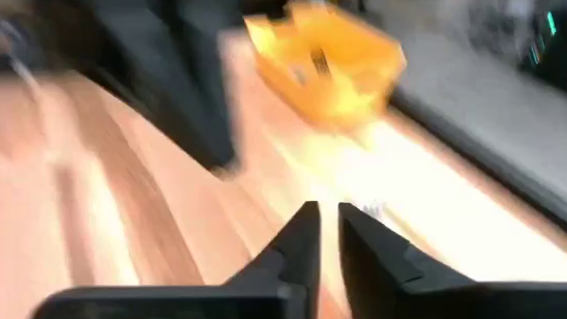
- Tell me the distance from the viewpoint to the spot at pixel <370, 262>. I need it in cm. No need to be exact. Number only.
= 7
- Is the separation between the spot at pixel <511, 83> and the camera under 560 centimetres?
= Yes.
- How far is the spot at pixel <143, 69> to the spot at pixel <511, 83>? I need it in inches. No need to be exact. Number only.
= 114
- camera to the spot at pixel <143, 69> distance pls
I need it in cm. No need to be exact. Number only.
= 11
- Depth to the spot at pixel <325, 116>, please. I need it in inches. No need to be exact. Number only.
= 16
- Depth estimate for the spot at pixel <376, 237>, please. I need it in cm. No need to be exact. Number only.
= 8
